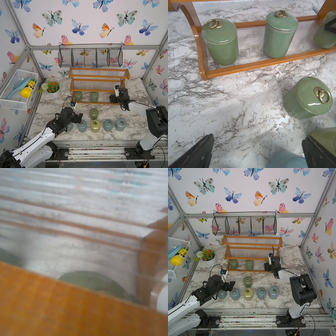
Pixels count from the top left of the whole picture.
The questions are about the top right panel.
How far am I from the end green canister at column 325, row 38, measured at the fingertips? A rough figure will do. Use a full sentence.
Right now, the end green canister at column 325, row 38 is 34cm from the gripper tips.
